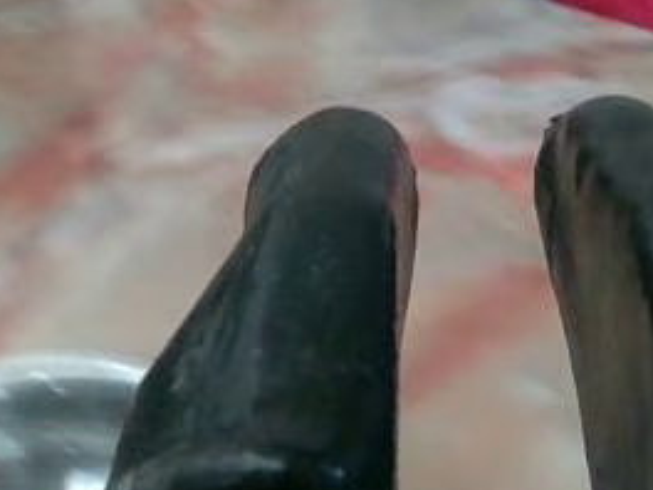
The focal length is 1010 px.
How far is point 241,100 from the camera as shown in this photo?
0.501 m

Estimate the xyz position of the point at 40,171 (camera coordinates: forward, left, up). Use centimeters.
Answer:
(47.1, 13.0, 3.4)

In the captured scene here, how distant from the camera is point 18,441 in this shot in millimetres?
240

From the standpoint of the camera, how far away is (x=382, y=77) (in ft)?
1.623

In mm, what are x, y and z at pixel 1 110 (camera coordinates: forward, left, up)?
(552, 174, 73)

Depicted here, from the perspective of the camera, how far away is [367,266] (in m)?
0.071

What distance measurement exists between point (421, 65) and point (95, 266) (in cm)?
20.2

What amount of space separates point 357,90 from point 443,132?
71 mm

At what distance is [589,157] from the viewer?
86 millimetres

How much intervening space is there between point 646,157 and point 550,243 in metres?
0.019

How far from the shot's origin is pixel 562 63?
478 millimetres

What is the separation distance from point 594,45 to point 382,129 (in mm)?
430

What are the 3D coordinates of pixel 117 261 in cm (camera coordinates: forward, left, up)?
(38.5, 7.8, -0.6)

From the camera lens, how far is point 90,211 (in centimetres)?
42.6

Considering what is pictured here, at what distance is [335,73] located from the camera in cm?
51.2

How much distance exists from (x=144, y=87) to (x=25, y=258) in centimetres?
16.9

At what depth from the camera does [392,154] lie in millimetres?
90

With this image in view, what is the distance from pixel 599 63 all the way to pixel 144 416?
43.8 cm
